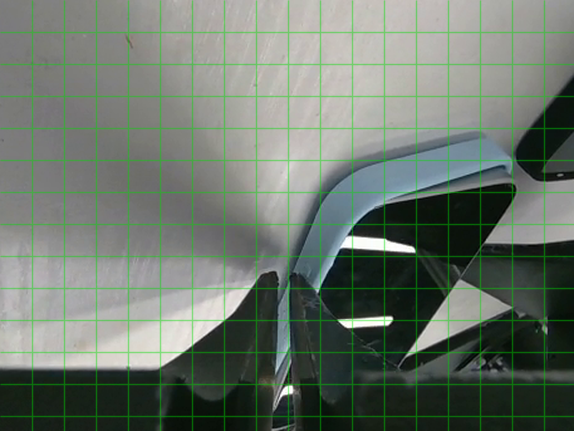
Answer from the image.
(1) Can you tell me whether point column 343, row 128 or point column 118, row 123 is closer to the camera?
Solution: point column 118, row 123
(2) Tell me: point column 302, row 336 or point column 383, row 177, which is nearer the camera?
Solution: point column 302, row 336
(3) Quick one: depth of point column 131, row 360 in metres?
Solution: around 0.157 m
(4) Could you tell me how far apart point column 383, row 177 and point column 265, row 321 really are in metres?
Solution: around 0.053 m
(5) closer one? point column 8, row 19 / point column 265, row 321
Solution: point column 8, row 19
